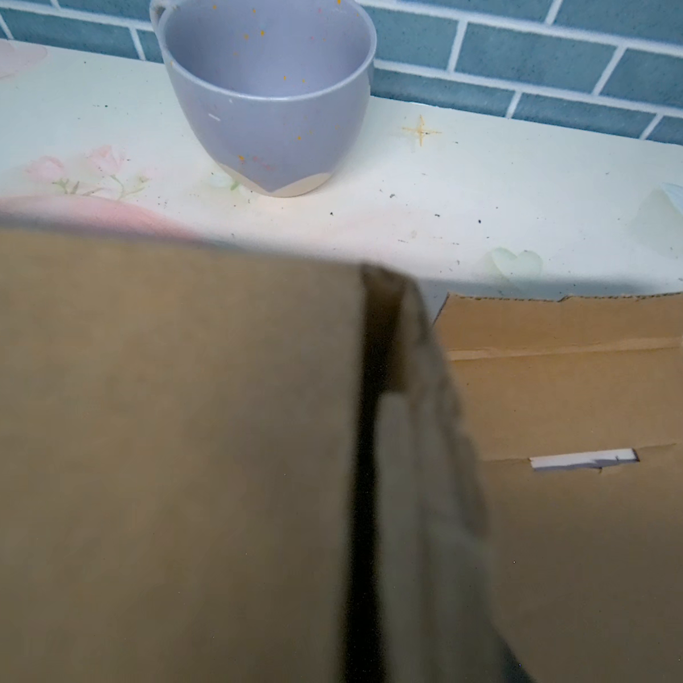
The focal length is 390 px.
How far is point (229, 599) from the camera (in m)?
0.111
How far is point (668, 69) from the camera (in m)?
0.312
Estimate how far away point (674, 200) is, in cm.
29.7
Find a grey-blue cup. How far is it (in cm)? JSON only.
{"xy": [267, 62], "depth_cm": 26.3}
